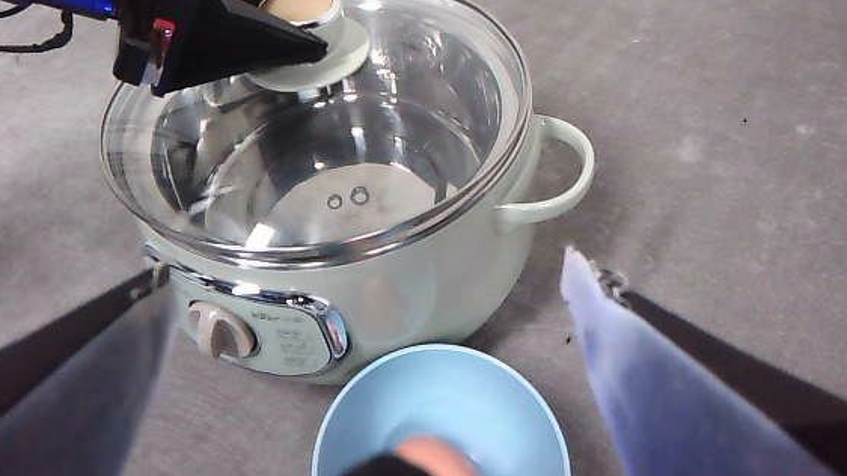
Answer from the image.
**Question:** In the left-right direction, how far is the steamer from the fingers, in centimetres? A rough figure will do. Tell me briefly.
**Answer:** 4 centimeters right to line up with the steamer.

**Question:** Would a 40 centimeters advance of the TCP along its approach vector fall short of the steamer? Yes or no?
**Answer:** no

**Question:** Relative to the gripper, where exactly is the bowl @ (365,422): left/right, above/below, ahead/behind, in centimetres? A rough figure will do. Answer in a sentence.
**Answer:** The bowl is 1 centimeter left, 19 centimeters down and 17 centimeters forward.

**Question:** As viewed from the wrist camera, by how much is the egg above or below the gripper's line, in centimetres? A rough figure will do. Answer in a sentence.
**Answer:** Offset is 19 centimeters down.

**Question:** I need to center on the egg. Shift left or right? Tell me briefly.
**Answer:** Should be right.

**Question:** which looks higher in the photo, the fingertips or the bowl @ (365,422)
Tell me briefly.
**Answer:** In the photo, the fingertips appear higher than the bowl @ (365,422).

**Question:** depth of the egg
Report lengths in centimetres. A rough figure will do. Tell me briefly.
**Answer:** Looks like 33 centimeters.

